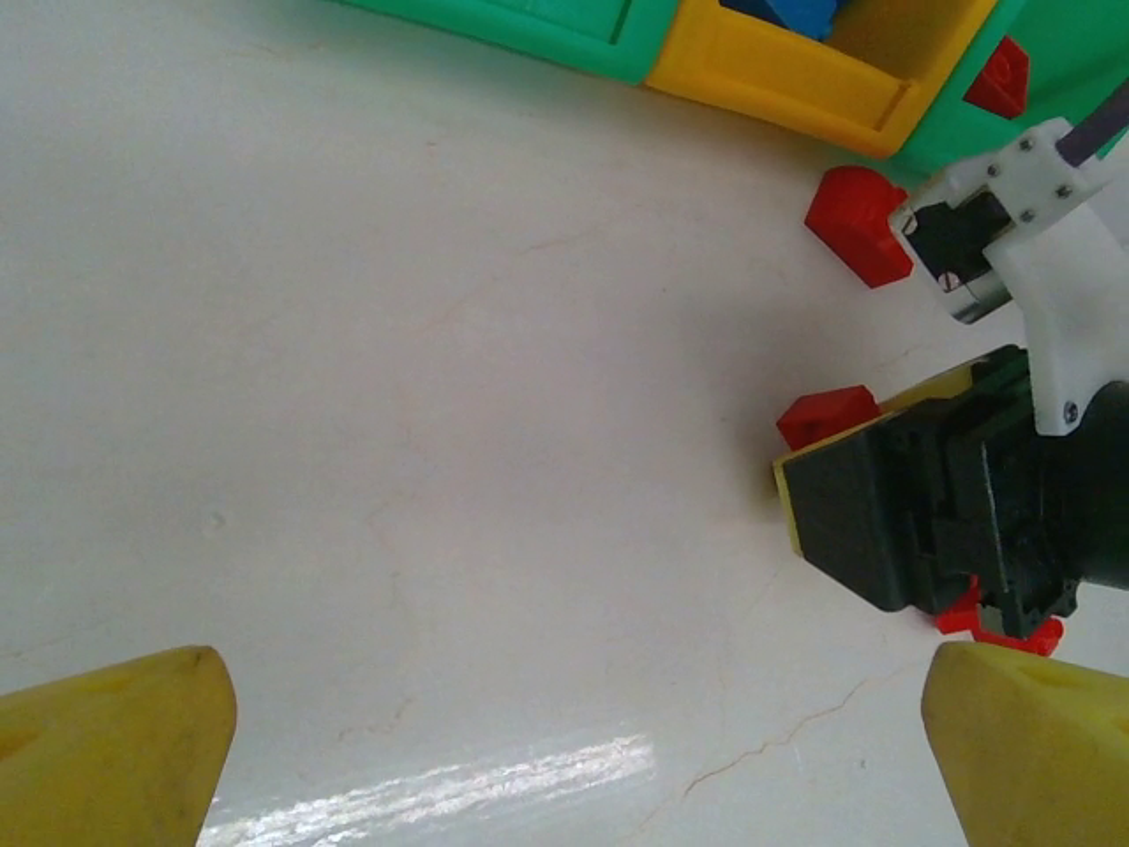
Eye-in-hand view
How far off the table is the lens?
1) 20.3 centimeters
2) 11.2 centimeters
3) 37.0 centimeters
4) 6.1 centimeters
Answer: 1)
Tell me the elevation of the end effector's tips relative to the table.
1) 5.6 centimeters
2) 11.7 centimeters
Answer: 2)
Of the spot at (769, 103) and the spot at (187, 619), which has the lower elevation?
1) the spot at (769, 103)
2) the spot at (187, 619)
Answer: 2)
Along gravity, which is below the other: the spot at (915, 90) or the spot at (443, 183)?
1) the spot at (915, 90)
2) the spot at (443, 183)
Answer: 2)
